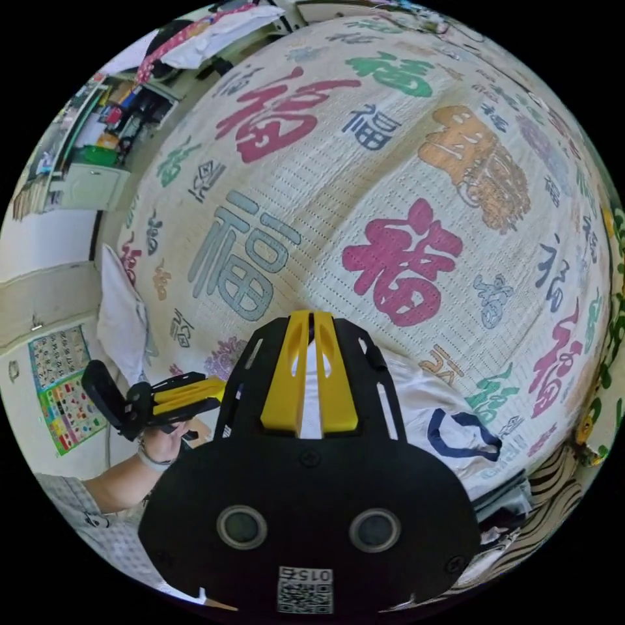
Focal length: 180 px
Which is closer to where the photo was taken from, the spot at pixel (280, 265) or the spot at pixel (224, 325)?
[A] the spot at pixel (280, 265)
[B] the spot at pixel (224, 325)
A

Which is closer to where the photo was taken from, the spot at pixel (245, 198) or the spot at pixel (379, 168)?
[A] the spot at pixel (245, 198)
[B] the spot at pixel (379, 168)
B

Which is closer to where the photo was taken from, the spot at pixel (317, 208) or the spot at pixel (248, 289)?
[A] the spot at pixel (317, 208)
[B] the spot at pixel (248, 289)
A

